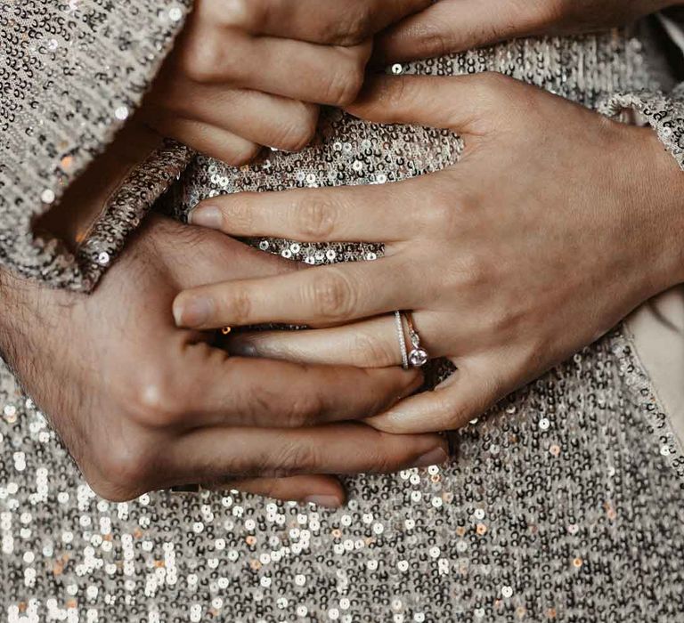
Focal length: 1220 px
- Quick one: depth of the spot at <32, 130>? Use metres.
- From the viewpoint of this photo, the spot at <32, 130> is 0.364 m away.
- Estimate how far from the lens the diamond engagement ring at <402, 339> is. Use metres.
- In this image, the depth of the diamond engagement ring at <402, 339> is roughly 0.396 m.
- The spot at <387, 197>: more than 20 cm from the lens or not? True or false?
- True
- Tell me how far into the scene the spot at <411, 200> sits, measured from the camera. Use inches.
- The camera is separated from the spot at <411, 200> by 15.4 in.
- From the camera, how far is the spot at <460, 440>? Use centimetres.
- The spot at <460, 440> is at a depth of 43.3 cm.
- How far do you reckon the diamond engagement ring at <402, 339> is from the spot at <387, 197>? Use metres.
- The actual distance between the diamond engagement ring at <402, 339> and the spot at <387, 197> is close to 0.046 m.
